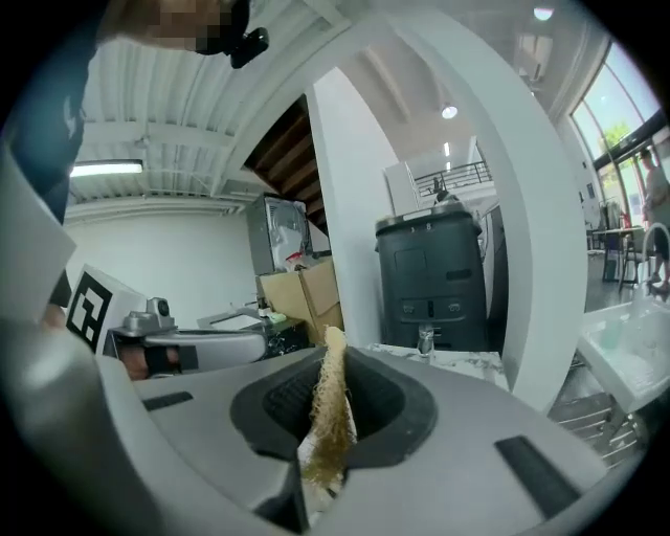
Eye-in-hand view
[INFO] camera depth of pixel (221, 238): 267cm
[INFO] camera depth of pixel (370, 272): 111cm
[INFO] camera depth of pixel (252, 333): 12cm
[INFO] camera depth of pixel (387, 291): 89cm
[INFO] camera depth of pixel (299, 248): 172cm
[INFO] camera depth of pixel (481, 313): 59cm
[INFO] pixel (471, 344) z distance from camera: 60cm
